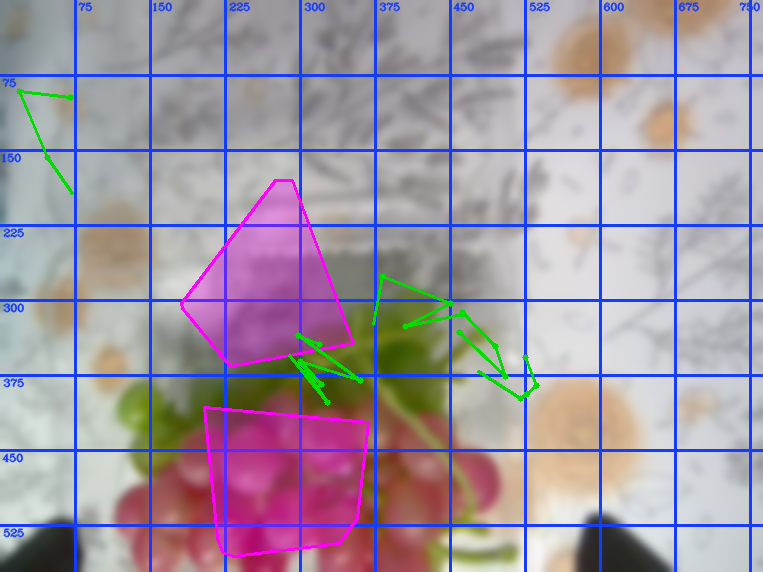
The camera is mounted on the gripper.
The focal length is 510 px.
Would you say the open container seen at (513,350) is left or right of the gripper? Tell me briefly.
Right, that's it.
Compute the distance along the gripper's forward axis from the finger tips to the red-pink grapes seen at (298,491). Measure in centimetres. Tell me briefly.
Estimated 5.5 centimeters.
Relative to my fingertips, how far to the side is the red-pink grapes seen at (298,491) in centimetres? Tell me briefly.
From here, 0.9 centimeters left.
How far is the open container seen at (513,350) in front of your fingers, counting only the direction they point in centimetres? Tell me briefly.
About 11.2 centimeters, forward only.
